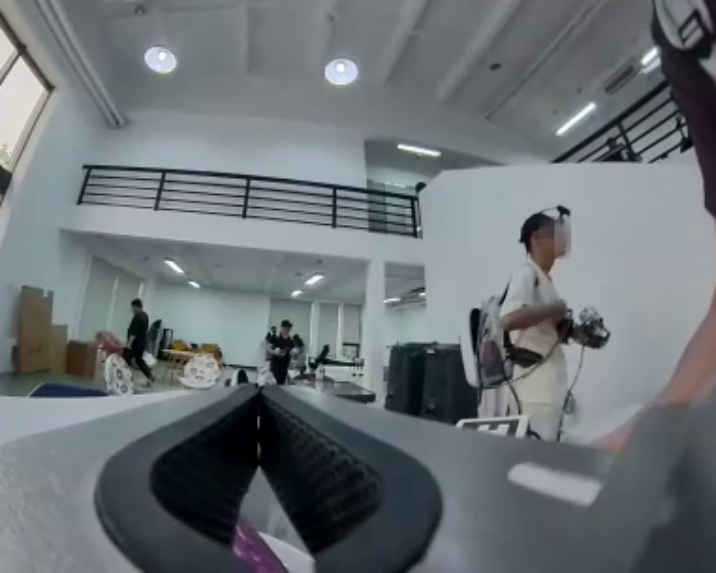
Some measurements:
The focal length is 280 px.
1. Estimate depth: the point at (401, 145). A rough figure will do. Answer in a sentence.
Seen from the camera, the point at (401, 145) lies at a depth of 5.3 m.
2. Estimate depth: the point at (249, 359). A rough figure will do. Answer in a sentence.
Seen from the camera, the point at (249, 359) lies at a depth of 5.5 m.
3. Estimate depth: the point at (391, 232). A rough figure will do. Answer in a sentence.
Seen from the camera, the point at (391, 232) lies at a depth of 5.0 m.
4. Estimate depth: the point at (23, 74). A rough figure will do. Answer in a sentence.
Seen from the camera, the point at (23, 74) lies at a depth of 1.4 m.
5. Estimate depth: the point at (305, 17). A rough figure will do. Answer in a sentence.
Seen from the camera, the point at (305, 17) lies at a depth of 3.2 m.
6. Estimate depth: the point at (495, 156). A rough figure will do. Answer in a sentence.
Seen from the camera, the point at (495, 156) lies at a depth of 5.7 m.
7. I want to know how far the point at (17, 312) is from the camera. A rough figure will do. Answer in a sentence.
The point at (17, 312) is at a depth of 2.0 m.
